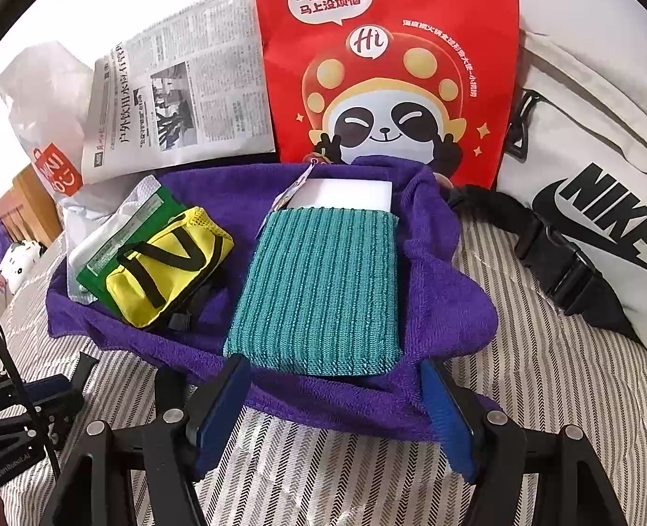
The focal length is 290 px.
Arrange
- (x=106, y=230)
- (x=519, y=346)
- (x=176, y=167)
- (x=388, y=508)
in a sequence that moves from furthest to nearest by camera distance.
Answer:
(x=176, y=167) > (x=106, y=230) > (x=519, y=346) > (x=388, y=508)

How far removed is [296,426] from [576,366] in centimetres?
18.9

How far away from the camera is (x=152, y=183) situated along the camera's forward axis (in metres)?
0.281

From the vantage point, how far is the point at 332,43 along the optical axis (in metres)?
0.200

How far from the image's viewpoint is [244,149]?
292 millimetres

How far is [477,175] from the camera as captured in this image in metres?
0.239

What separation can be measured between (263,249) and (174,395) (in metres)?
0.109

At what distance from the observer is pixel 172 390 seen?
0.151 m

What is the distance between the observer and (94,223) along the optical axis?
349 millimetres

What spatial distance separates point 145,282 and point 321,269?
130 mm

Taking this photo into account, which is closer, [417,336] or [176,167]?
[417,336]

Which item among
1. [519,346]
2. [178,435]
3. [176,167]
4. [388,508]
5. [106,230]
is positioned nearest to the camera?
[178,435]

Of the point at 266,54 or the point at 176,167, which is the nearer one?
the point at 266,54

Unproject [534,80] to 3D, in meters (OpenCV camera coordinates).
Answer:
(0.175, -0.161, 0.158)

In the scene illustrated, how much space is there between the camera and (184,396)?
0.152 m

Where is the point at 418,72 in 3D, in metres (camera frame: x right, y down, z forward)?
(0.077, -0.162, 0.194)

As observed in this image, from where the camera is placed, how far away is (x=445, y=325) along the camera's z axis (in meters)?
0.125

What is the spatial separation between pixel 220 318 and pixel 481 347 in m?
0.165

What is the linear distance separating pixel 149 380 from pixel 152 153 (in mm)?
277

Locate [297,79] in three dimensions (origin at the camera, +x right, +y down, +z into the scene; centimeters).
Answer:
(-2.6, -17.4, 23.2)

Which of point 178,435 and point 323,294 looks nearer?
point 178,435

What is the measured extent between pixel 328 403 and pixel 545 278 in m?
0.187

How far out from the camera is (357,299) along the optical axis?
14.0 centimetres
